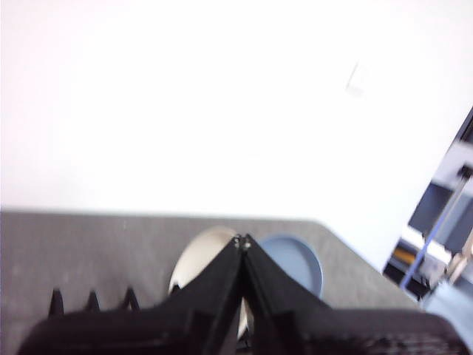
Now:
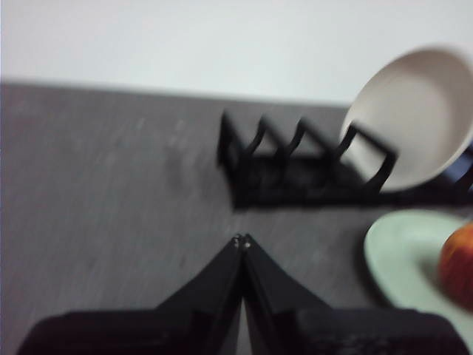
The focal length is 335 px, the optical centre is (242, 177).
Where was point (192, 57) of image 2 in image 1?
[35, 178]
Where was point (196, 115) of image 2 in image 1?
[32, 245]
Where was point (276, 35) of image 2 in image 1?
[125, 161]
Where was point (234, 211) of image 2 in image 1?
out of view
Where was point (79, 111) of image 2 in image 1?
out of view
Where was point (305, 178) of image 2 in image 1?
hidden
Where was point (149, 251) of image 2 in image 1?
out of view
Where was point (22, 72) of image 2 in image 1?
out of view
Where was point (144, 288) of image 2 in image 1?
out of view
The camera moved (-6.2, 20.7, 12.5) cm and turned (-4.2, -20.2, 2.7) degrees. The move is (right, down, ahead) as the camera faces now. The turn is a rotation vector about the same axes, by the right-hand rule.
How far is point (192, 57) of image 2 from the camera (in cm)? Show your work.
Match in image 1: (35, 178)
Lens distortion: small
Without the rotation = (35, 178) rotated by (4.2, 20.2, -2.7) degrees = (173, 161)
Disparity in y = 161 - 57 = 104 px
Pixels from centre = 161 - 177 = -16 px
Depth = (focal length · move down - pixels from centre · move ahead) / disparity = (335 · 20.7 - (-16) · 12.5) / 104 = (6934.5 - (-200)) / 104 = 7134.5 / 104 = 68.6 cm
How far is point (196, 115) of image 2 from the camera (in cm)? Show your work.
Match in image 1: (32, 245)
Lens distortion: small
Without the rotation = (32, 245) rotated by (4.2, 20.2, -2.7) degrees = (175, 218)
Disparity in y = 218 - 115 = 103 px
Pixels from centre = 218 - 177 = 41 px
Depth = (focal length · move down - pixels from centre · move ahead) / disparity = (335 · 20.7 - 41 · 12.5) / 103 = (6934.5 - 512.5) / 103 = 6422 / 103 = 62.3 cm
